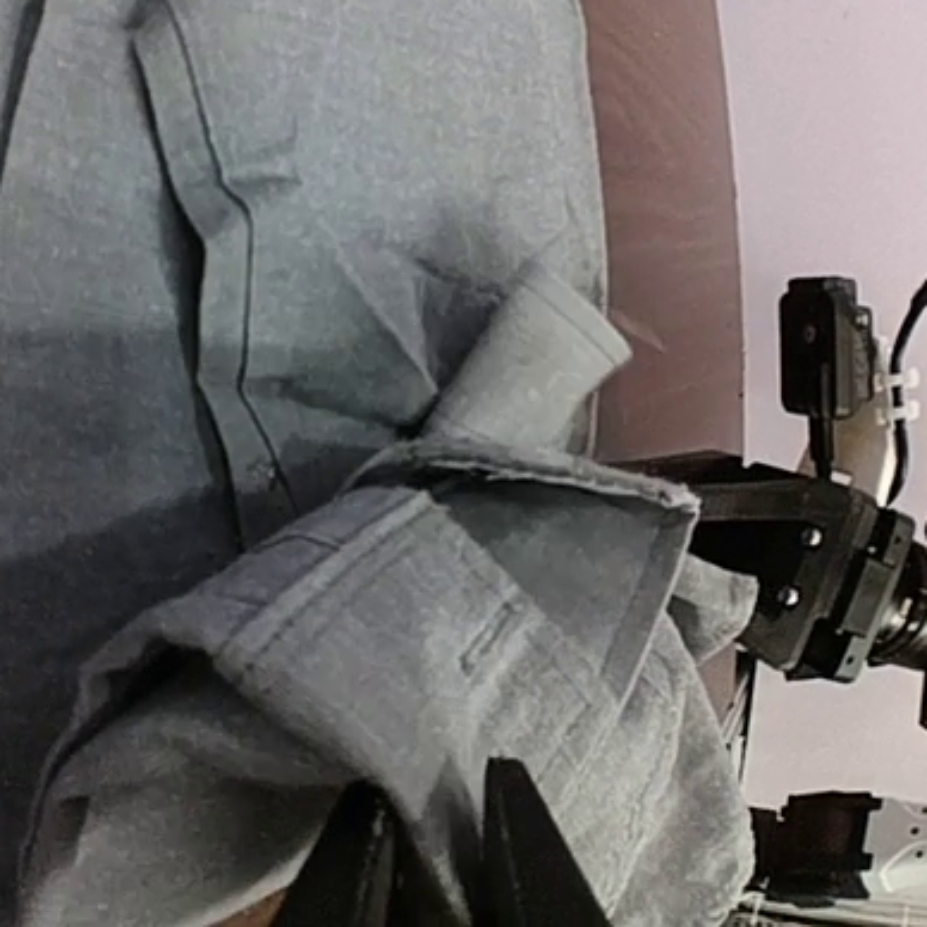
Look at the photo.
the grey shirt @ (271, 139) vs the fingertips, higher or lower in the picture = higher
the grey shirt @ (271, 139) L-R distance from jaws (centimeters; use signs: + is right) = -3.2
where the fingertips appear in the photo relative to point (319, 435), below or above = below
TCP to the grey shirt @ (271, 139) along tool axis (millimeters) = 86
